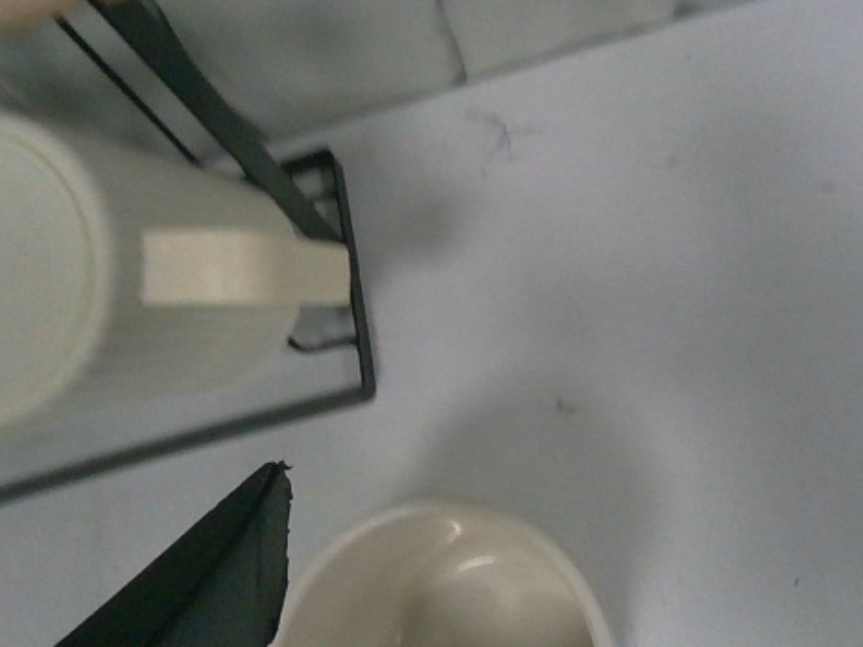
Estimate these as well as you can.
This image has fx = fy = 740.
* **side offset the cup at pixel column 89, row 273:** Left 10.2 cm
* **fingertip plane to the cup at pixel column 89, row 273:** 7.1 cm
